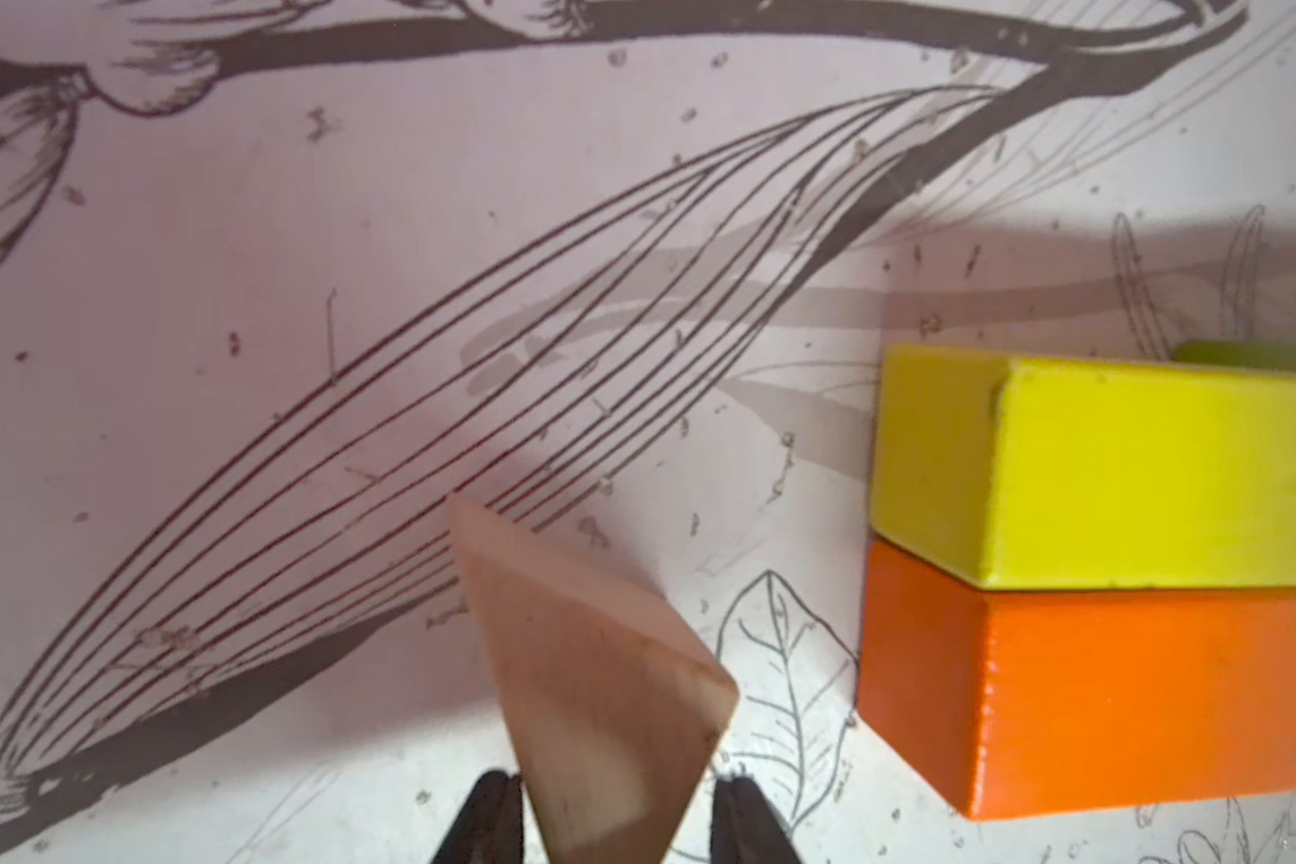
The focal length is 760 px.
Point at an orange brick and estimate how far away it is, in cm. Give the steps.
Pixel: (1056, 700)
Edge pixels: (1071, 810), (1095, 590)
Size in the image = sqrt((1095 - 1071)^2 + (810 - 590)^2) = 221 px
Actual size ≈ 3.0 cm
Depth = focal length * actual size / size in the image = 760 * 3.0 / 221 = 10.3 cm
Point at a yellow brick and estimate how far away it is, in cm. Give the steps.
Pixel: (1056, 473)
Edge pixels: (1100, 587), (1116, 363)
Size in the image = sqrt((1116 - 1100)^2 + (587 - 363)^2) = 225 px
Actual size ≈ 2.9 cm
Depth = focal length * actual size / size in the image = 760 * 2.9 / 225 = 9.8 cm
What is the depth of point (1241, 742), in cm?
11.3
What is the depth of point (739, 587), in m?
0.13
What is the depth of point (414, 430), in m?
0.11
